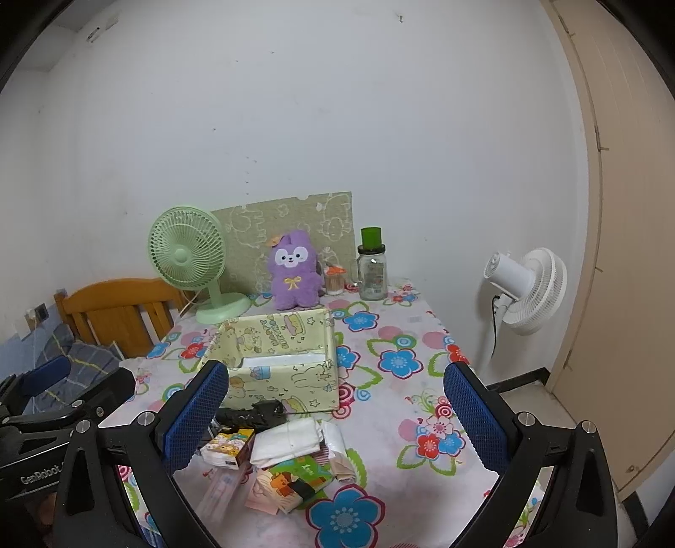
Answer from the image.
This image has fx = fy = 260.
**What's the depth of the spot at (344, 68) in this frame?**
0.565 m from the camera.

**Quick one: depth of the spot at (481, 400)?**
Looks like 0.075 m.

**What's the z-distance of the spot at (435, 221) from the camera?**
0.764 m from the camera.

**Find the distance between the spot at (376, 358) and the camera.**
The depth is 0.473 m.

